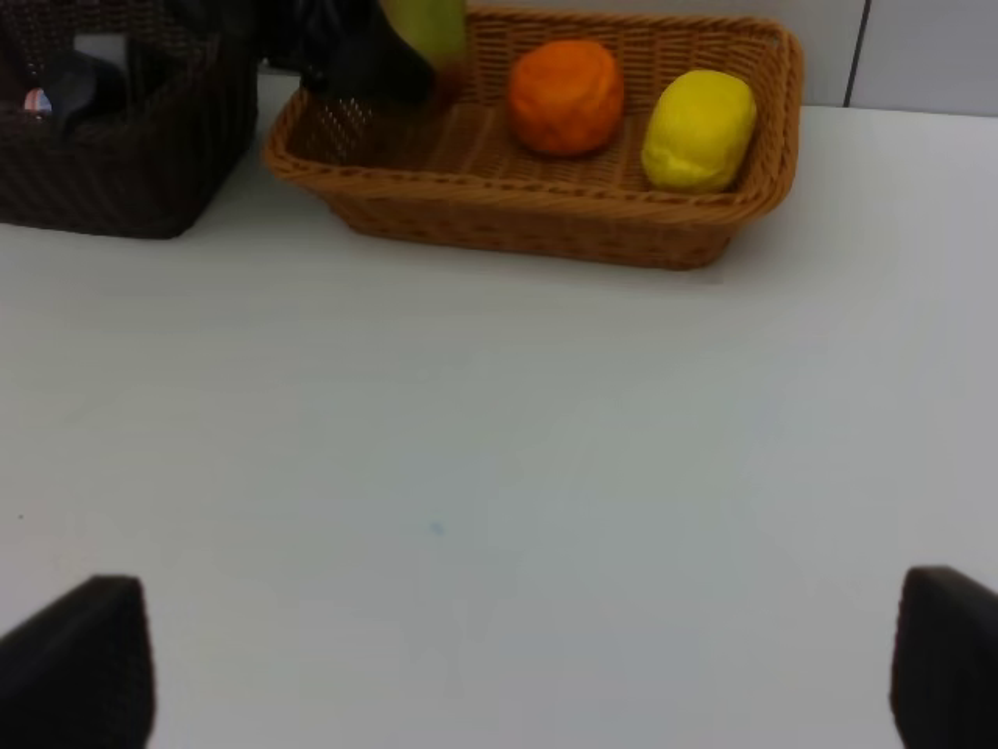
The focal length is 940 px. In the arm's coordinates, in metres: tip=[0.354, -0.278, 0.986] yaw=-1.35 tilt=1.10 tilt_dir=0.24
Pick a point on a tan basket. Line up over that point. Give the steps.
Tan basket: pixel (452, 180)
Where the gripper would land: below the image
Gap right in the image ~ -0.035 m
Gap up in the image ~ 0.359 m
Image right, in the arm's axes = (cos(yaw), sin(yaw)) = (cos(-1.35), sin(-1.35)) = (0.219, -0.976)
Image up, in the arm's axes = (-sin(yaw), cos(yaw)) = (0.976, 0.219)
Move = gap right * image right + gap up * image up = -0.035 * (0.219, -0.976) + 0.359 * (0.976, 0.219) = (0.343, 0.113) m
Target = tip + move = (0.354, -0.278) + (0.343, 0.113) = (0.697, -0.165) m
Length of the move = sqrt(0.343**2 + 0.113**2) = 0.361 m
Lined up before the move (within 0.02 m)? 0.361 >= 0.02, so no
